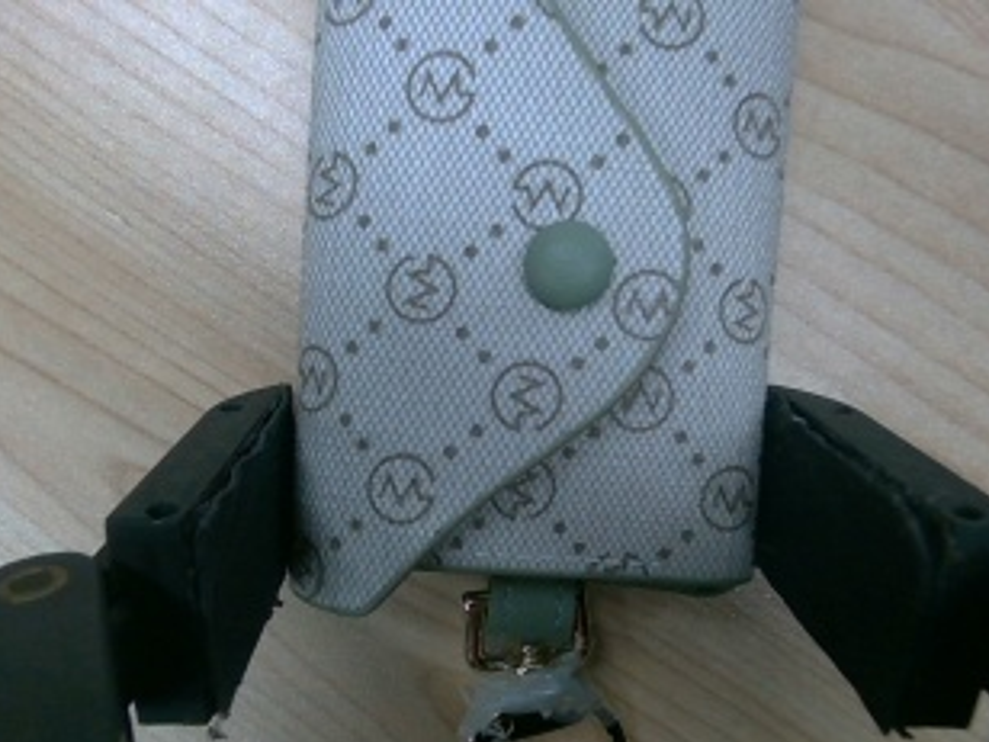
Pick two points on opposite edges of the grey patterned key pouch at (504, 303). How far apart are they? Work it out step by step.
True span ~ 5.1 cm
Endpoints: (303, 294), (765, 315)
Span in the image = sqrt((765 - 303)**2 + (315 - 294)**2) = 462 px
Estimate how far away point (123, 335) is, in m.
0.108
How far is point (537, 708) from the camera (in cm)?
10.1
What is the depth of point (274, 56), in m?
0.106
